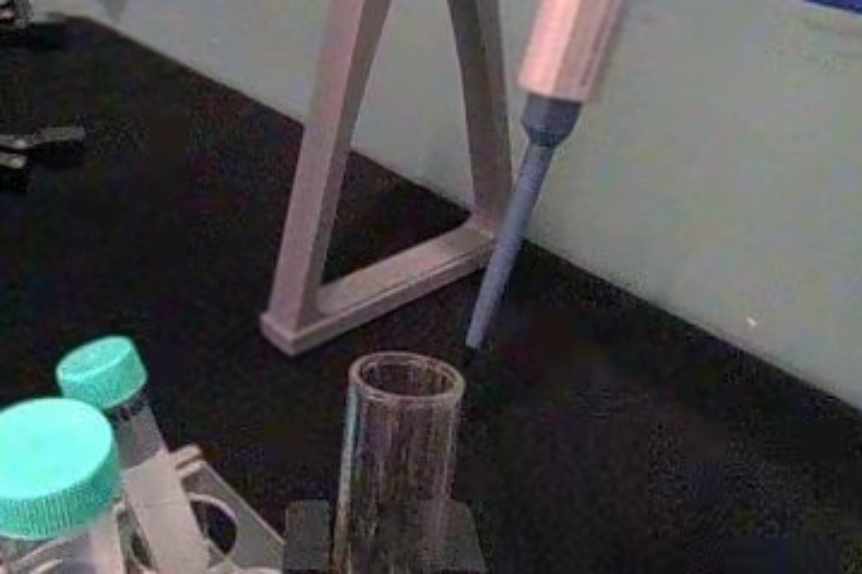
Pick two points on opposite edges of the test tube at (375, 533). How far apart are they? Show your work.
Real size ≈ 1.6 cm
Endpoints: (337, 530), (442, 540)
Apparent size = √((442 − 337)² + (540 − 530)²) = 105 px
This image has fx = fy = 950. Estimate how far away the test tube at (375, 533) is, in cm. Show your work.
Distance = focal length × real size / apparent size = 950 × 1.6 / 105 = 14.5 cm
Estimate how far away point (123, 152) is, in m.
0.657
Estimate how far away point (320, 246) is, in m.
0.444
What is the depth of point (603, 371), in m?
0.445
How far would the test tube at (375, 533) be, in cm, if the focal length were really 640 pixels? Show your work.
Distance = focal length × real size / apparent size = 640 × 1.6 / 105 = 9.8 cm
